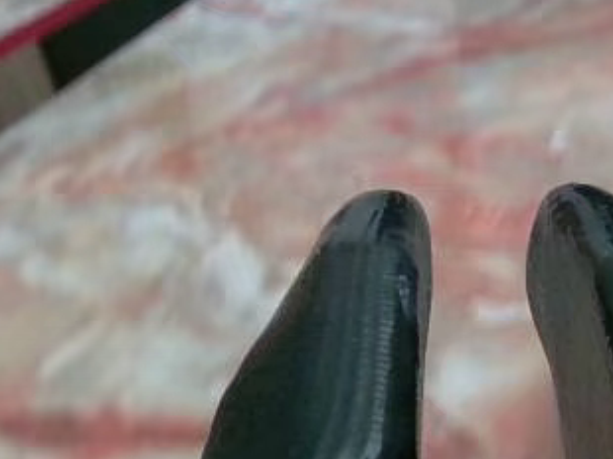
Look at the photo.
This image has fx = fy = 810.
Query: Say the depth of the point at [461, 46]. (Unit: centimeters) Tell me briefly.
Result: Maybe 51.0 cm.
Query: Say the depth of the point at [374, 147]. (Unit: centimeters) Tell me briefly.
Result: Maybe 40.9 cm.
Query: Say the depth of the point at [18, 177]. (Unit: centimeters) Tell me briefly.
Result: Maybe 46.5 cm.
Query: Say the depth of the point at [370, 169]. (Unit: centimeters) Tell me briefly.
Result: Maybe 39.0 cm.
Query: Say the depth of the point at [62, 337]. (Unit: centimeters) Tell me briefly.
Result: Maybe 32.6 cm.
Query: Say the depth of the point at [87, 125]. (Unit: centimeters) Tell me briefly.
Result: Maybe 51.2 cm.
